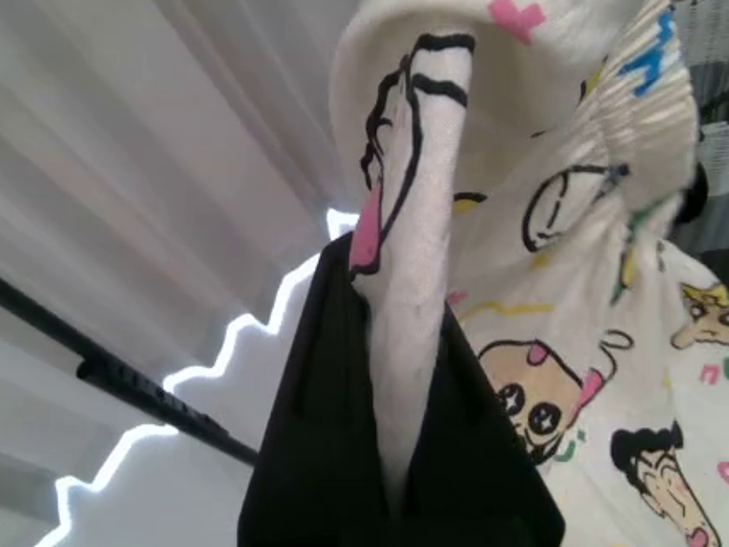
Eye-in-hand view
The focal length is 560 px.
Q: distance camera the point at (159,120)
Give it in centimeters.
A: 99.9 centimeters
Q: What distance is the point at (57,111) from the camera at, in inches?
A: 34.1 inches
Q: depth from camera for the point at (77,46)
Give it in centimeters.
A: 84.3 centimeters
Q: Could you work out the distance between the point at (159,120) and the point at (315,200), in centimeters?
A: 47.8 centimeters
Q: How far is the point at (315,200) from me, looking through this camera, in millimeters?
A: 1388 millimeters
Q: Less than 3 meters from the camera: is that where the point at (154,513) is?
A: yes
